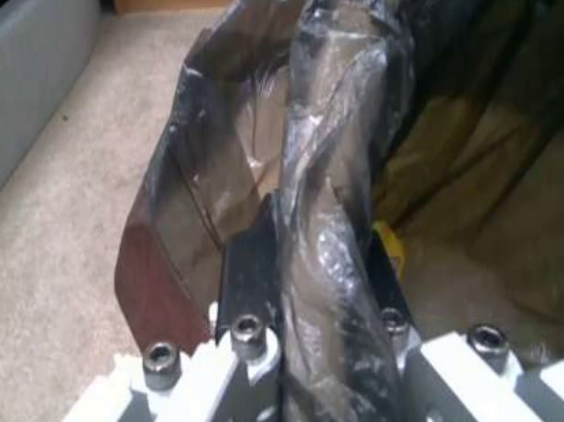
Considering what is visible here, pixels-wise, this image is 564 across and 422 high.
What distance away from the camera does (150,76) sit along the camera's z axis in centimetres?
100.2

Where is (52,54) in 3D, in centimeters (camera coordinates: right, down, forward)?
(-47.2, -24.3, 89.3)

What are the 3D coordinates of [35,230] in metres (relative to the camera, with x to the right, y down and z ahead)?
(-0.380, 0.022, 0.670)

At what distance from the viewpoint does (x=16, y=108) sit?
775mm

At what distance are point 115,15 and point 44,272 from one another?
0.780 metres

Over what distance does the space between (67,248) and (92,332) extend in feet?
0.474

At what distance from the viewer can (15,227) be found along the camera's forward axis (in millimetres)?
673

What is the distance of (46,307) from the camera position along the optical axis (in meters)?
0.571

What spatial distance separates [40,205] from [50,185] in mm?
45

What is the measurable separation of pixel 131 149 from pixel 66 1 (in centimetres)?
34.6

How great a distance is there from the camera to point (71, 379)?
19.76 inches

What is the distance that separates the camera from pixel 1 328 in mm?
549

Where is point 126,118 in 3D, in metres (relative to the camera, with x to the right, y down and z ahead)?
(-0.312, -0.141, 0.885)

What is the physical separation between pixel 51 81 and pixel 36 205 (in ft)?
0.897

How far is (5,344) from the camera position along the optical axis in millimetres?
535

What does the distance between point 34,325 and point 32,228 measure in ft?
0.546

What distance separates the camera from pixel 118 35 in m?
1.141

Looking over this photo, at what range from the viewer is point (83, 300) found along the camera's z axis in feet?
1.901
